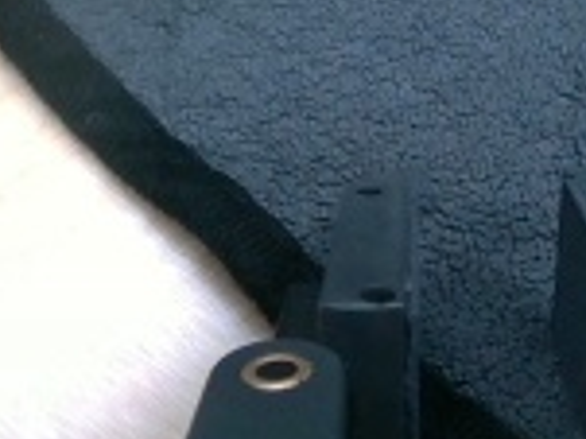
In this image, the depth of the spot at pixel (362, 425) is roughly 78 mm.
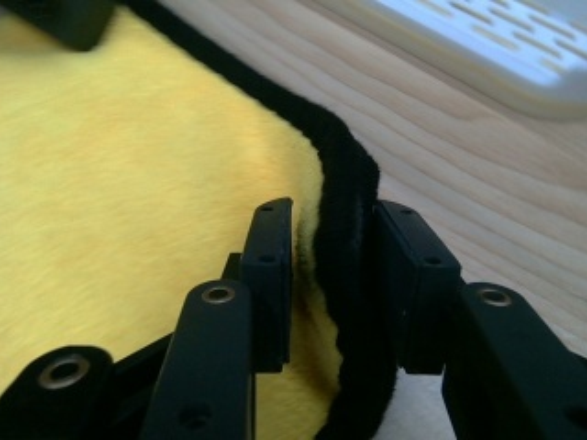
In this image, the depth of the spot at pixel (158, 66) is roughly 150 mm.
